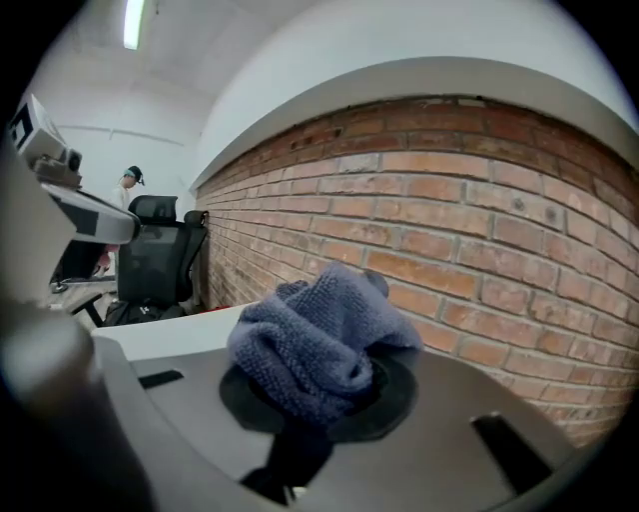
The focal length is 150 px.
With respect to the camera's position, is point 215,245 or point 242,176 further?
point 215,245

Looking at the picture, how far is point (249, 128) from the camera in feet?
1.512

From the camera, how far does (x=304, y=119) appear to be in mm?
404

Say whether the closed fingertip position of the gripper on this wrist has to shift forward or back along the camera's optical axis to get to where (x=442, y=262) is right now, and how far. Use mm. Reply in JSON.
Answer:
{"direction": "forward", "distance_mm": 140}

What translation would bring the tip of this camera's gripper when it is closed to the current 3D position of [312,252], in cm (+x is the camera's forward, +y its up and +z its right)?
(33.5, 6.3, -2.3)

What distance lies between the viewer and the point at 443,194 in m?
0.241

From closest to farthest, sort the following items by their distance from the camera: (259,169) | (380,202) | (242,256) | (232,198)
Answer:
(380,202), (259,169), (242,256), (232,198)

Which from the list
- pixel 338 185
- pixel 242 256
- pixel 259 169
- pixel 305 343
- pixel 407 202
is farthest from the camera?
pixel 242 256

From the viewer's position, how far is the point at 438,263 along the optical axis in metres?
0.251

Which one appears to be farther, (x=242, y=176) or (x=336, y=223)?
(x=242, y=176)

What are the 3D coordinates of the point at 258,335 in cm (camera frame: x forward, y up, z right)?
(6.3, -3.7, -3.0)

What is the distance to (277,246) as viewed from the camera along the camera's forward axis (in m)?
0.544

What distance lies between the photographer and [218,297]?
1.045 m

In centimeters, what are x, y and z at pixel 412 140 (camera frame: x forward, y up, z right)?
(26.6, 26.4, 20.7)

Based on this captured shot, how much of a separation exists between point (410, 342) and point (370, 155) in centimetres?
40.2

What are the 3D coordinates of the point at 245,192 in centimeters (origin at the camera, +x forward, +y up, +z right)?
(73.1, 34.2, -41.8)

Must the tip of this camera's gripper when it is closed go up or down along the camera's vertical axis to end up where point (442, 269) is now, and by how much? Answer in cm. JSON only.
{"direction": "up", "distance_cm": 2.7}

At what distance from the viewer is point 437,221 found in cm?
25.1

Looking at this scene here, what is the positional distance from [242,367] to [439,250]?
33.4cm

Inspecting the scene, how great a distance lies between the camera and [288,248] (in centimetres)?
50.8

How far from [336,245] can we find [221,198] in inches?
43.43

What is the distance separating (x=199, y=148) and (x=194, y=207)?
1.067 metres

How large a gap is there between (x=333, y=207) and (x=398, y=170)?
0.185m

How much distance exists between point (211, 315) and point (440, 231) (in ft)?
2.197

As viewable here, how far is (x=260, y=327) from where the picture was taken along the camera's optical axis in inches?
2.54

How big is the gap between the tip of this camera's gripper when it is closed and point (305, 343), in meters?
0.045

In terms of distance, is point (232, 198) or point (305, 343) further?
point (232, 198)
